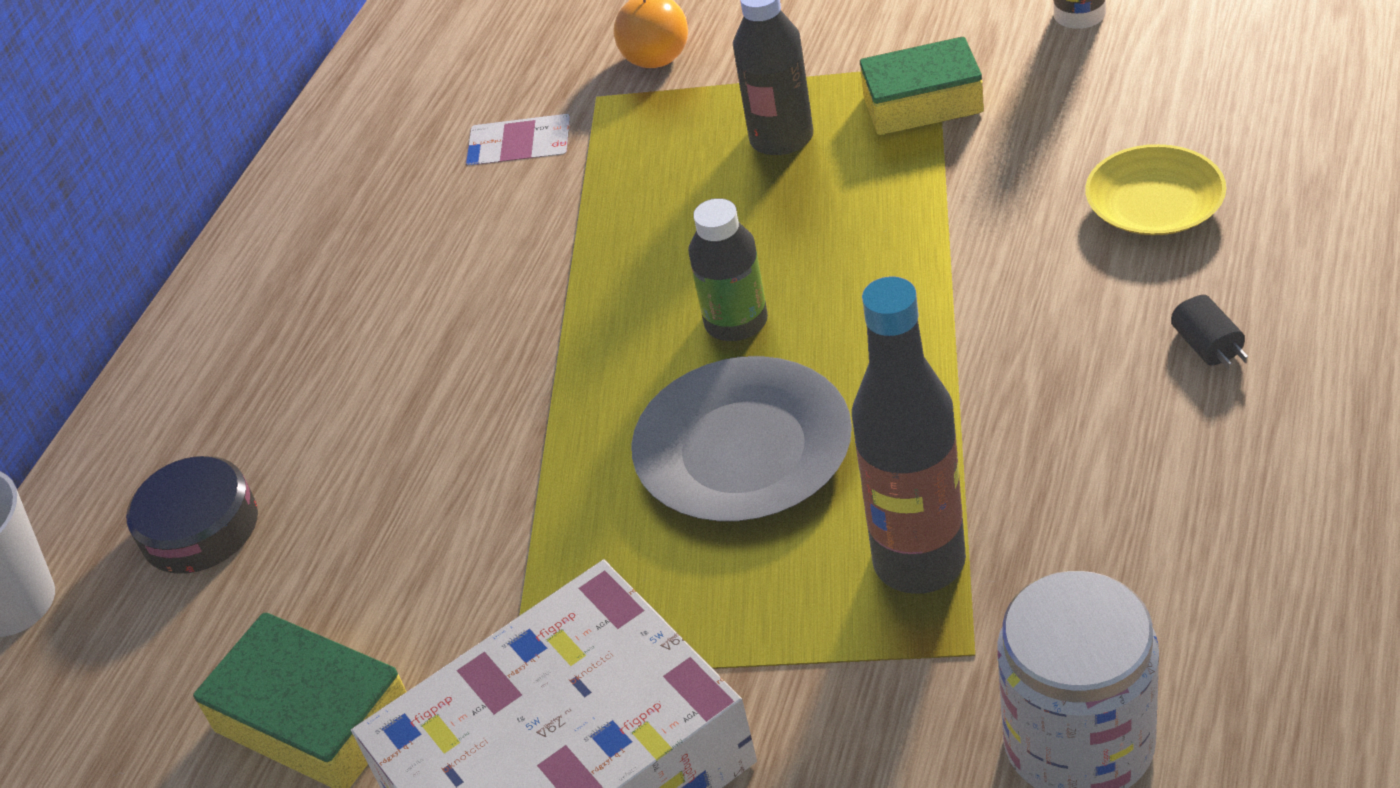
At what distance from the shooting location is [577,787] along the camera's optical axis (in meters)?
1.034

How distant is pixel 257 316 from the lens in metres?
1.465

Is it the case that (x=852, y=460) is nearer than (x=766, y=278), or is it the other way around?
(x=852, y=460)

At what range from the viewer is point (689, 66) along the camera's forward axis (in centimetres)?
160.8

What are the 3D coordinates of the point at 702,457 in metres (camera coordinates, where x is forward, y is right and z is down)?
(1.278, 0.002, 0.044)

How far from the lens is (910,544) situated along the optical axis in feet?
3.737

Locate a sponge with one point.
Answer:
(922,85)

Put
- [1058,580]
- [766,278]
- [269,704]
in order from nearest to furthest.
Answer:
[1058,580]
[269,704]
[766,278]

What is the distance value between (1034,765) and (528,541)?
0.387 metres

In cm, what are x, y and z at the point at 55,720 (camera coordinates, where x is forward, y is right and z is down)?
(121.3, -42.1, 21.3)

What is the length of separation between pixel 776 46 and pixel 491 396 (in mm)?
350

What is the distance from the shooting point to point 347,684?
1.145m

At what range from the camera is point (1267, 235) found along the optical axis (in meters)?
1.352

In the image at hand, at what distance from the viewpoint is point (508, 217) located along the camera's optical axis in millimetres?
1503

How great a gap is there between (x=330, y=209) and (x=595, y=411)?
35.8 centimetres

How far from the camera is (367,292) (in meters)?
1.465

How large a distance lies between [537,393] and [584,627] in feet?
0.937

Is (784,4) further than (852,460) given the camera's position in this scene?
Yes
